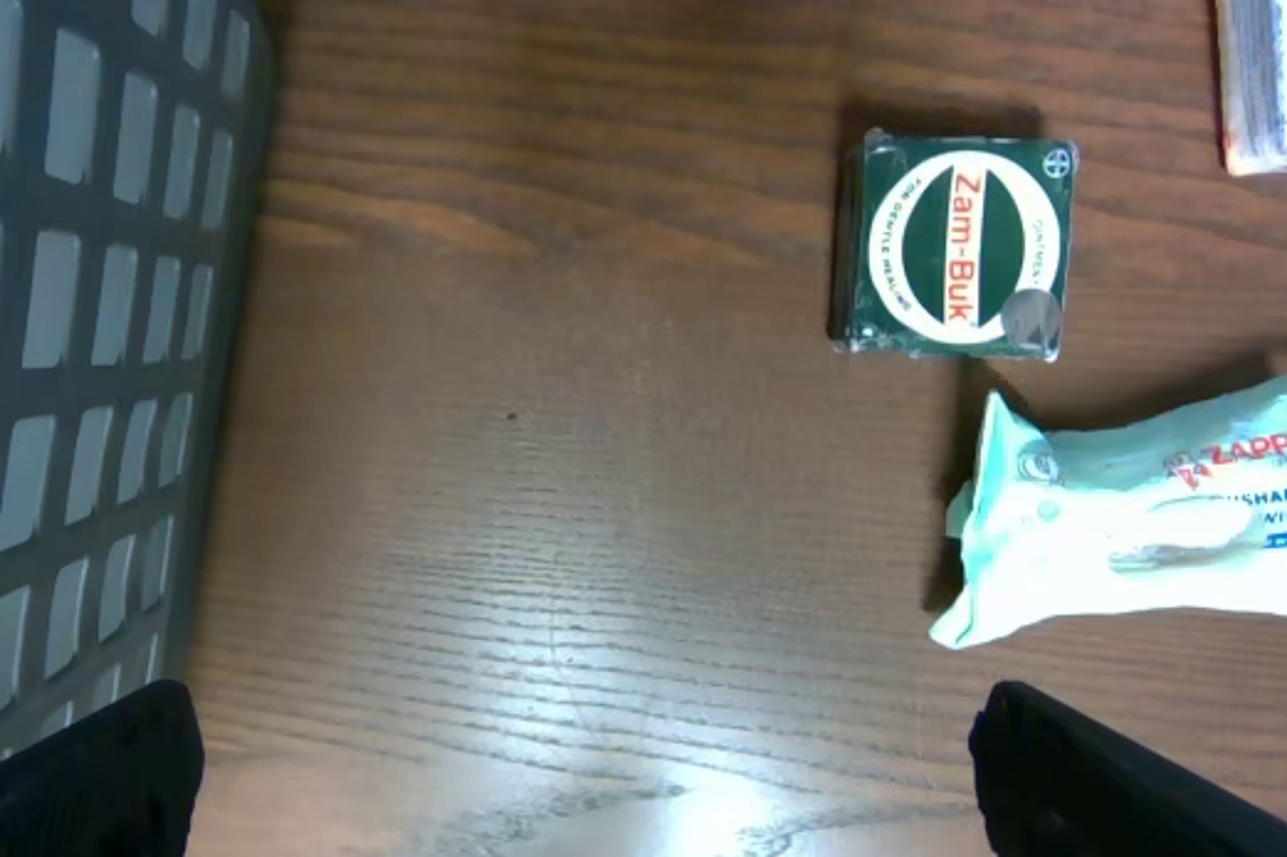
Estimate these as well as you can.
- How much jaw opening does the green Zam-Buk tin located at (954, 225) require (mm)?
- 63 mm
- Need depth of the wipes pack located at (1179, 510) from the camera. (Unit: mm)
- 224 mm
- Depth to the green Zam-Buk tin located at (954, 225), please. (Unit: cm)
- 23.1 cm
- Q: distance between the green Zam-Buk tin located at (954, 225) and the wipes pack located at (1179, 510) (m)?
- 0.102 m
